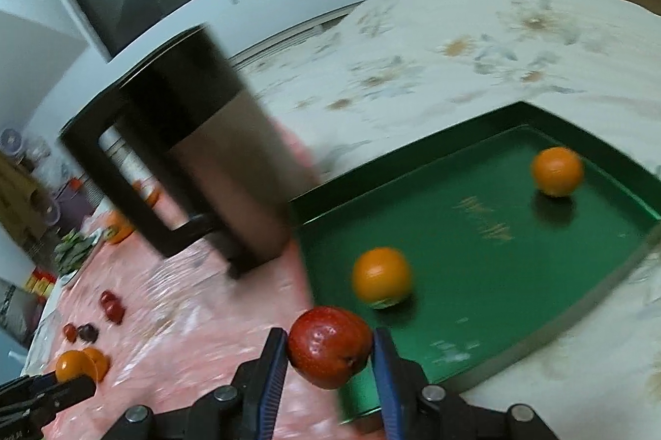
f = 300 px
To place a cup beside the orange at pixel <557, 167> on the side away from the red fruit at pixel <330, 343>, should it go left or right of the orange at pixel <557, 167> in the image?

right

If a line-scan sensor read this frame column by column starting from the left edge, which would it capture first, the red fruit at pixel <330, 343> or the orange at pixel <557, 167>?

the red fruit

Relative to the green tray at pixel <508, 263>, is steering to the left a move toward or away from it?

away from

